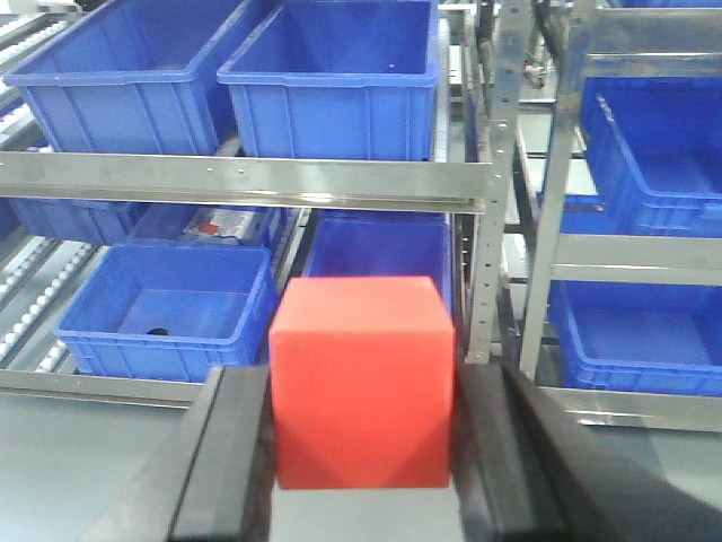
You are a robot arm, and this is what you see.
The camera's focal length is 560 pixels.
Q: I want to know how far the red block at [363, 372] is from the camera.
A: 9.6cm
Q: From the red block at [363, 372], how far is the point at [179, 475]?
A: 3.3cm
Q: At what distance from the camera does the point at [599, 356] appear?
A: 142.3cm
